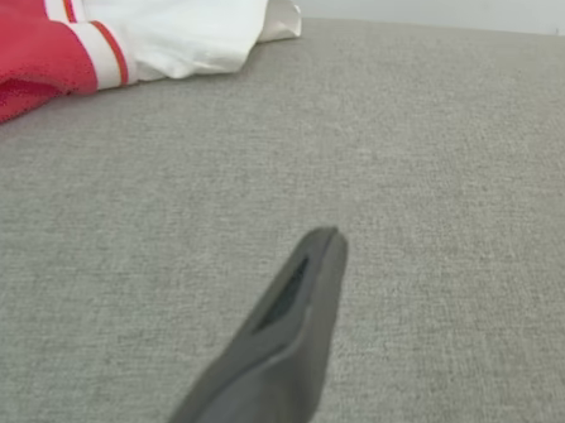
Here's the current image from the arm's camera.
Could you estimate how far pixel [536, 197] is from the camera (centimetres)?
23.4 cm
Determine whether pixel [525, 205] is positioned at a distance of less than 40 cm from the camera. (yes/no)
Yes
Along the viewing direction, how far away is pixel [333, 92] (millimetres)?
301 mm
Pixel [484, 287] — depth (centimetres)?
20.1 cm
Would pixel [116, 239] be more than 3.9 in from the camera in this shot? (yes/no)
Yes
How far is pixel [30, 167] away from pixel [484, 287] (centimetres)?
17.0 cm
